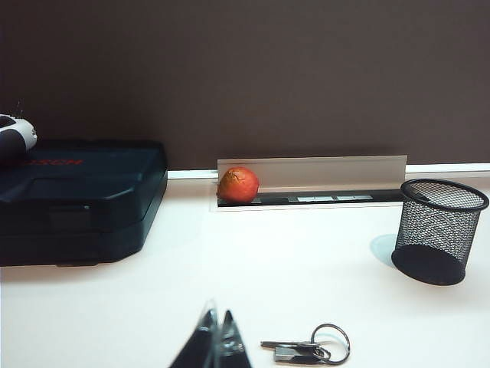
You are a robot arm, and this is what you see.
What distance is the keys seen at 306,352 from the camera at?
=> 30.7 cm
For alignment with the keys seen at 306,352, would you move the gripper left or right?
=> right
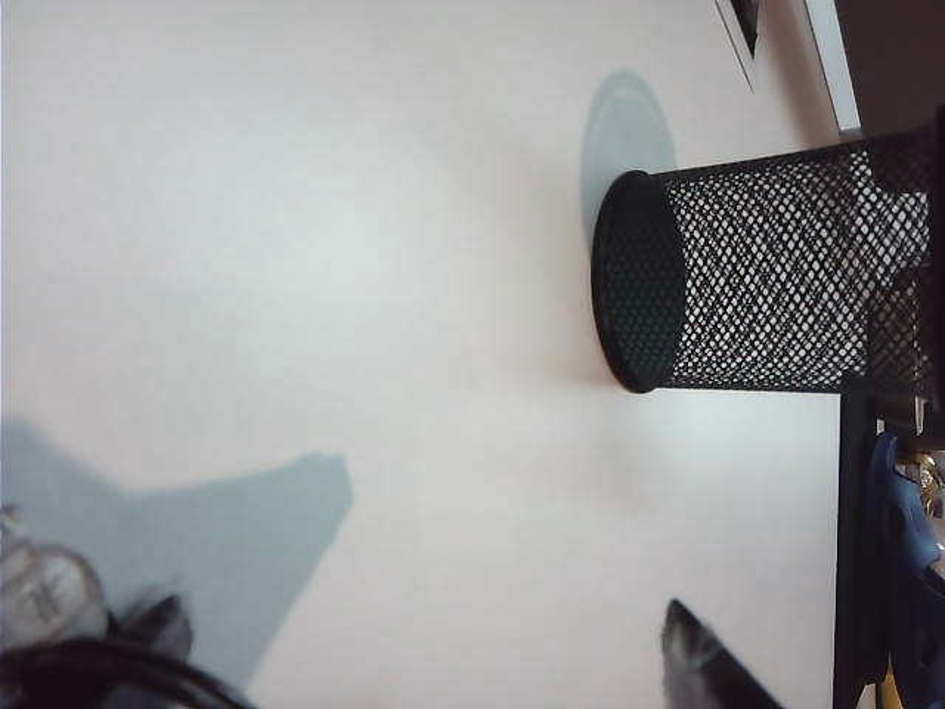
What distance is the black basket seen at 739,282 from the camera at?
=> 22.8 cm
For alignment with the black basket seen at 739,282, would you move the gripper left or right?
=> right
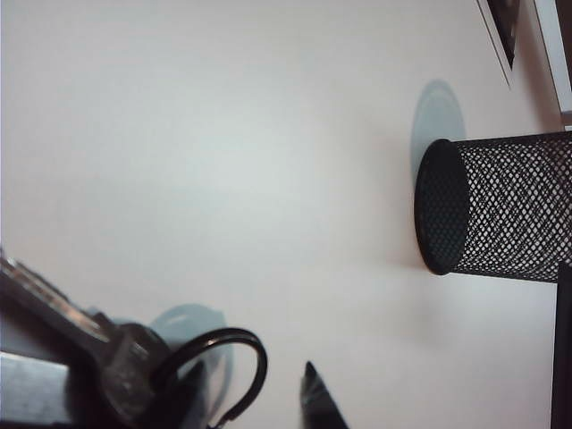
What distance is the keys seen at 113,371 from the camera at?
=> 9.4 cm
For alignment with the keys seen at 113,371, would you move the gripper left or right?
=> left
